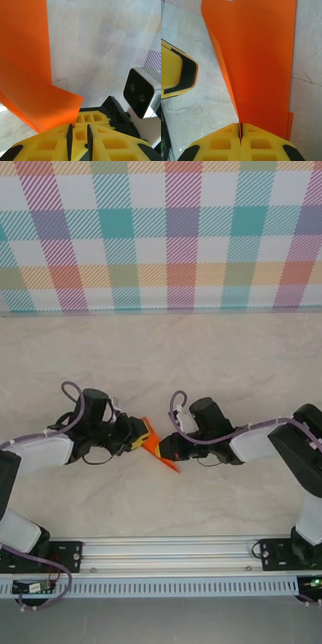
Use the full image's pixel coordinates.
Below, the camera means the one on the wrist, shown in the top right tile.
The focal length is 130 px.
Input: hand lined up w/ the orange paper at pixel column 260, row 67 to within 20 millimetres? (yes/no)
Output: no
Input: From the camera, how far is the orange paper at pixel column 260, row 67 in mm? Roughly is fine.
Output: Its depth is about 104 millimetres.
